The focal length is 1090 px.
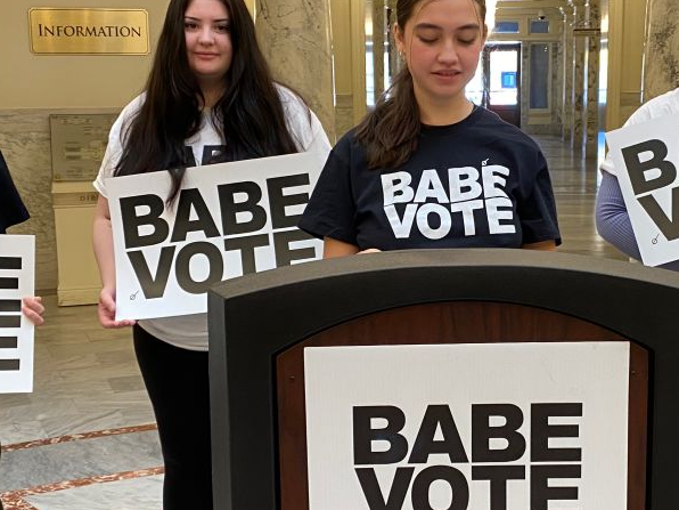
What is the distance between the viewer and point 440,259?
116 centimetres

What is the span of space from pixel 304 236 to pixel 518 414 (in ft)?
5.40

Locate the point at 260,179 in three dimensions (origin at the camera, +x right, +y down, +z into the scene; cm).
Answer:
(-19, -18, 274)

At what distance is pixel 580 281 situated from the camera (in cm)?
113

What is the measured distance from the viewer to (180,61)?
2.73 metres

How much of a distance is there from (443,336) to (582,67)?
30.4m

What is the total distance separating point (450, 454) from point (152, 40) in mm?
8028

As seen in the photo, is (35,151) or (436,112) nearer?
(436,112)

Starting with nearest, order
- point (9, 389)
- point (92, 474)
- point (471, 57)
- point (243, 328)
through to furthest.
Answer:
point (243, 328)
point (471, 57)
point (9, 389)
point (92, 474)

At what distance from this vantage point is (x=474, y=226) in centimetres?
227

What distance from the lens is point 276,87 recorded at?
287 cm

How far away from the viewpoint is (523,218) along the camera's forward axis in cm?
236

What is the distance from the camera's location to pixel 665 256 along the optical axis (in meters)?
2.51

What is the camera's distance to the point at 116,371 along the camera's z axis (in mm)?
6491

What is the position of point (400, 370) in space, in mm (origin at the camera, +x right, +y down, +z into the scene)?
(66, 124, 1169)

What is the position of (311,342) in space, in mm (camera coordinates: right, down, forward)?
(-29, 93, 1166)

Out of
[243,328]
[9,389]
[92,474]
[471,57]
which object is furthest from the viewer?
[92,474]

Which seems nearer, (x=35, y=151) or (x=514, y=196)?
(x=514, y=196)

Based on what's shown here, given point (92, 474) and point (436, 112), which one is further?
point (92, 474)

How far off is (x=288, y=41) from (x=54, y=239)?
98.0 inches

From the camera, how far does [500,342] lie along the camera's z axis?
1.15 m

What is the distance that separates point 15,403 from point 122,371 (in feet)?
2.53

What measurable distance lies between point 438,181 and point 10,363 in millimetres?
1119
